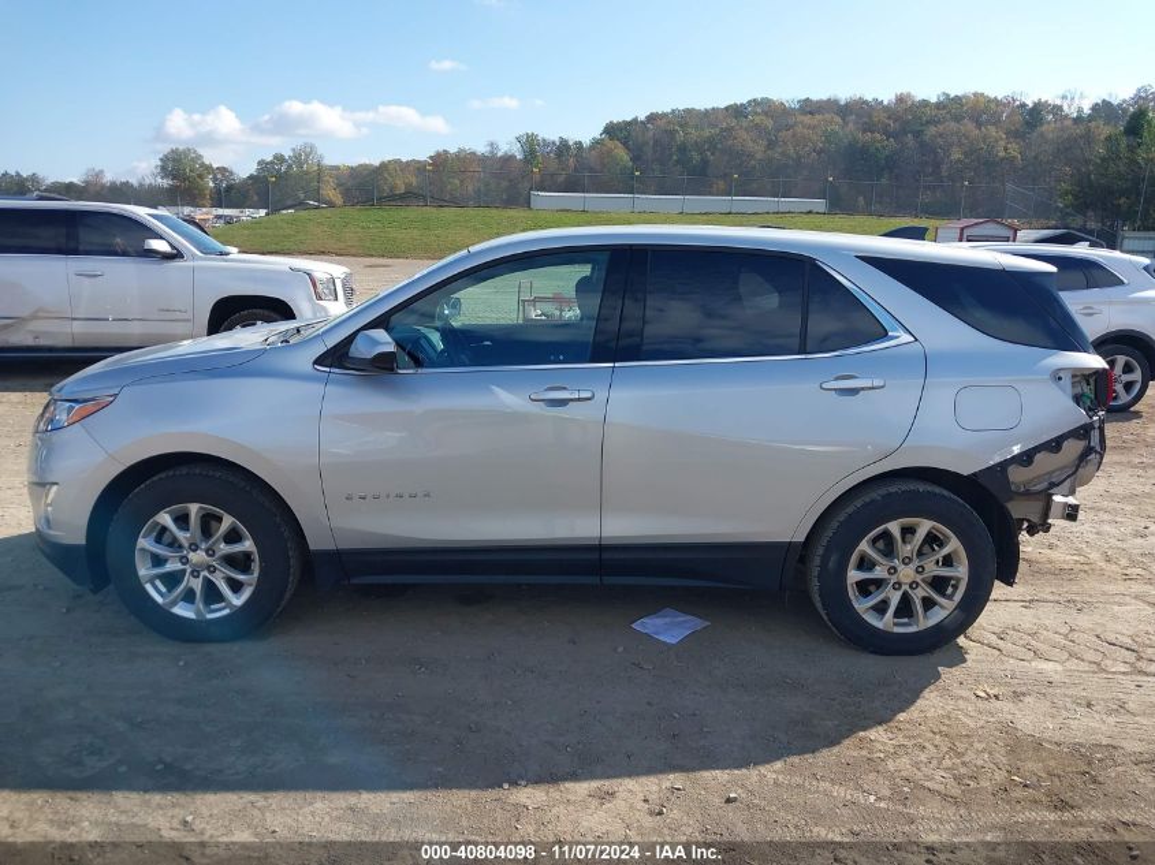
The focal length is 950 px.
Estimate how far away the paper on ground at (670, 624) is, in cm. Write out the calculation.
Edges: (632, 626), (709, 623)
True span: about 37.6 cm
Apparent span = sqrt((709 - 632)^2 + (626 - 623)^2) = 77 px
Distance from the camera = focal length * true span / apparent span = 950 * 37.6 / 77 = 463.9 cm
